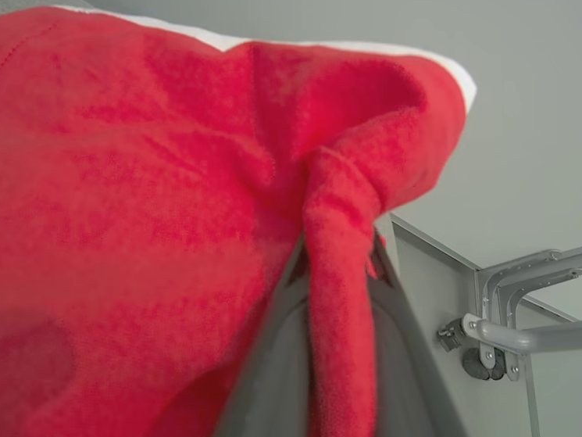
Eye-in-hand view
Distance between the spot at pixel 233,30 and the spot at pixel 273,23 please
Give it in metres.
I get 0.053 meters.
I want to know how far the spot at pixel 331,26 is from the spot at pixel 515,153. Give it in metres.
Roughly 0.330 meters.
Tell which is farther away: the spot at pixel 331,26 or the spot at pixel 487,180.
Farther: the spot at pixel 487,180
Can you tell how far the spot at pixel 469,59 is from the camera? Give it in metres.
Depth: 0.436 meters.
Less than 0.2 meters from the camera: is that where the spot at pixel 233,30 is? Answer yes or no.
No
Does the spot at pixel 580,135 fall at a range of less than 0.34 meters from the camera? Answer yes or no.
No
Of the spot at pixel 515,153 and the spot at pixel 273,23, which is a longer way from the camera?
Probably the spot at pixel 515,153.
